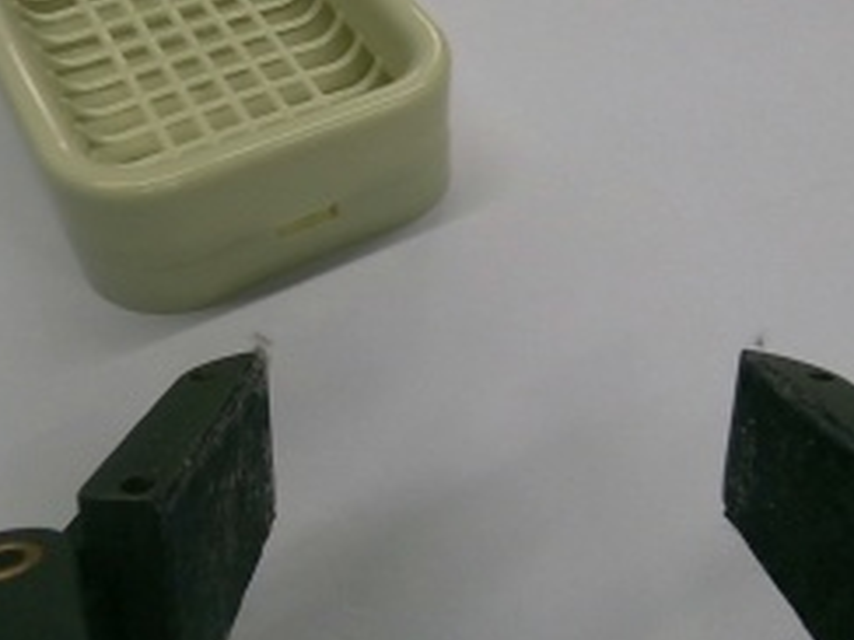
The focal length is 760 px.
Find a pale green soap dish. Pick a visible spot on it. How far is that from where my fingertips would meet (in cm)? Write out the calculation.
Where the fingertips would meet: pixel (485, 411), depth ~ 11.4 cm
Pale green soap dish: pixel (222, 68), depth ~ 17.5 cm
Ahead = object depth - fingertip depth = 17.5 - 11.4 = 6.1 cm
Right of the fingertips ~ -5.5 cm
Down from the fingertips ~ -7.5 cm
Distance = sqrt(ahead**2 + right**2 + down**2) = sqrt(6.1**2 + (-5.5)**2 + (-7.5)**2) = 11.1 cm
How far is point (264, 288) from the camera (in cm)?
16.2
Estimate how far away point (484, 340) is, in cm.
15.7
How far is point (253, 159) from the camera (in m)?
0.139
